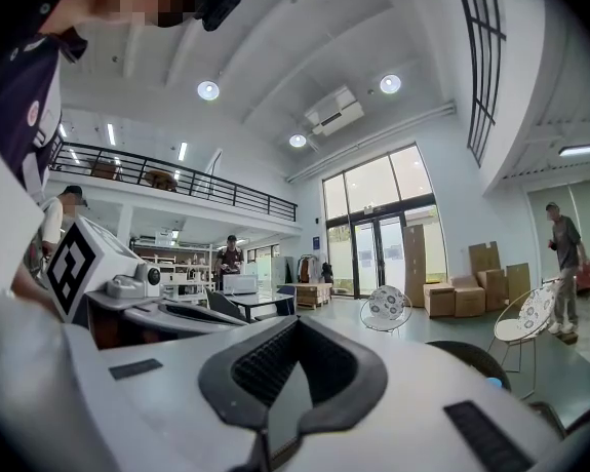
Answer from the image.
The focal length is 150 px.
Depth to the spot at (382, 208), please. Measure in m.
3.929
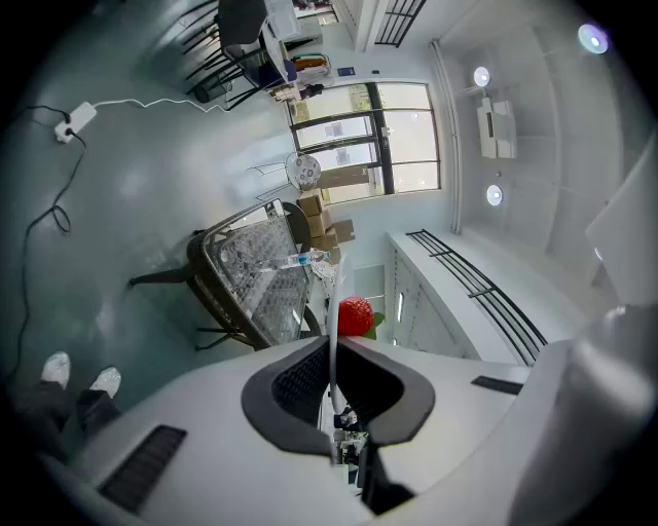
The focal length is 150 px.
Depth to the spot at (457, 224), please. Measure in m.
4.009
